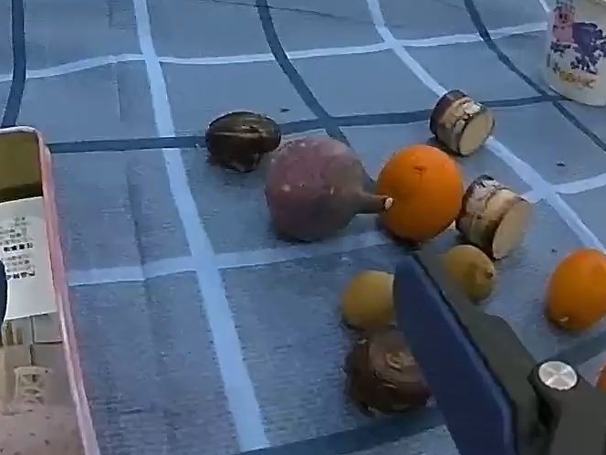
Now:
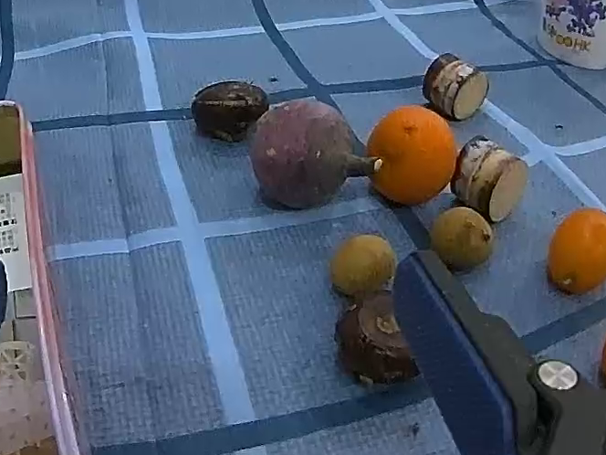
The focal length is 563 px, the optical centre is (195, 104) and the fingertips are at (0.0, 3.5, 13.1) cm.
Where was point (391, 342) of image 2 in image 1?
[399, 377]
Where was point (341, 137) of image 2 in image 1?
[355, 176]
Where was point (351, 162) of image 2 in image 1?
[363, 199]
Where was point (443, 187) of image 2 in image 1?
[448, 224]
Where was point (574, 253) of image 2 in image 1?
[572, 291]
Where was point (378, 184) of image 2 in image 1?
[387, 220]
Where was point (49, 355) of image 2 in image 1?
[74, 386]
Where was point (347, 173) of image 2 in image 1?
[358, 209]
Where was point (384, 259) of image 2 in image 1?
[393, 296]
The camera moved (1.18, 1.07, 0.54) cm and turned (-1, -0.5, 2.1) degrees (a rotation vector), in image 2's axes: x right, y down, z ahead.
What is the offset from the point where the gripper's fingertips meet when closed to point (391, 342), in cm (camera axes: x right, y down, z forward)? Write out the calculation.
In image 1: (399, 377)
Lens distortion: too large to triangulate
Depth: about 17.1 cm
Right of the camera: about 6.7 cm
Down from the camera: about 8.1 cm
From the fingertips = (right, down, depth) - fingertips = (6.7, 8.1, 17.1) - (0.0, 3.5, 13.1) = (6.7, 4.6, 4.0) cm
Between the fingers? no
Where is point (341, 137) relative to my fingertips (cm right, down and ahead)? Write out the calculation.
In image 1: (355, 176)
Lens distortion: small
With the camera's turn undone = (355, 176) rotated by (1, 0.5, -2.1) degrees = (362, 160)
Parallax in y = 160 - 137 = 23 px
Pixels from centre = 160 - 104 = 56 px
Depth = (focal length * move down - pixels from centre * move ahead) / parallax = (563 * 1.07 - 56 * 0.54) / 23 = (602.41 - 30.24) / 23 = 572.17 / 23 = 24.9 cm
Right of the camera = (x - centre x) * depth / focal length = (341 - 195) * 24.9 / 563 = 6.5 cm
Down from the camera = (y - centre y) * depth / focal length = (137 - 104) * 24.9 / 563 = 1.5 cm
From the fingertips = (right, down, depth) - fingertips = (6.5, 1.5, 24.9) - (0.0, 3.5, 13.1) = (6.5, -2.0, 11.8) cm
Between the fingers? no
